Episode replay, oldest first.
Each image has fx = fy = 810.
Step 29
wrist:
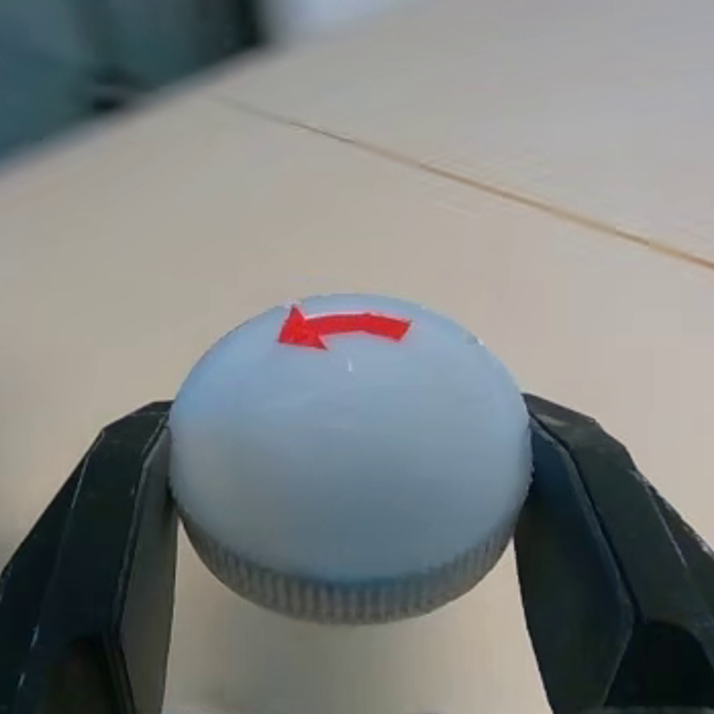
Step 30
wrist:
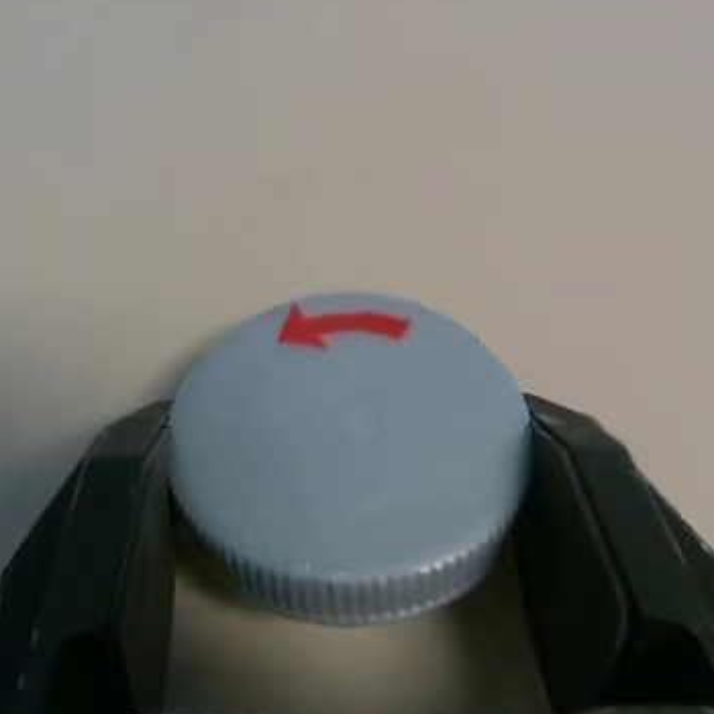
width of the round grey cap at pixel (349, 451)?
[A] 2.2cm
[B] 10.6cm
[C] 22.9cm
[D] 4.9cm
D
